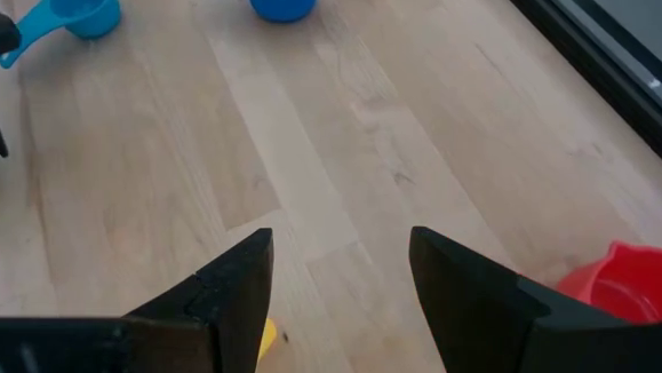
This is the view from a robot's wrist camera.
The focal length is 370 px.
- Adding atmospheric haze in post, where far objects fade toward gray, which of the blue measuring cup at (78,6) or the red cup at (619,284) would fade more toward gray?
- the blue measuring cup
- Which gripper side, right or left, should face away from the blue measuring cup at (78,6) for a sideways push, as the camera sees it?
- right
- Pulling the blue measuring cup at (78,6) to centre it in the picture: is the leading edge its right or left side?
- right
- With a depth crop keeping only points farther than some threshold, which of the blue measuring cup at (78,6) or the red cup at (619,284) could be kept while the other is removed?
- the blue measuring cup
- Viewed in portrait after an anticlockwise quarter-turn, does the red cup at (619,284) lie toward the bottom or top?
- top
